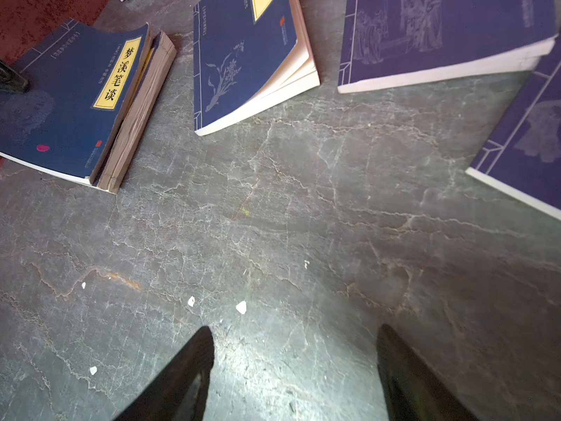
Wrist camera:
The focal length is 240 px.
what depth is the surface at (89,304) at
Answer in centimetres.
25.0
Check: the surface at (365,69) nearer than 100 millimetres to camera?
no
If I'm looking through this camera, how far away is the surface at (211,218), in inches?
8.6
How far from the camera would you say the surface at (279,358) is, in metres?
0.163
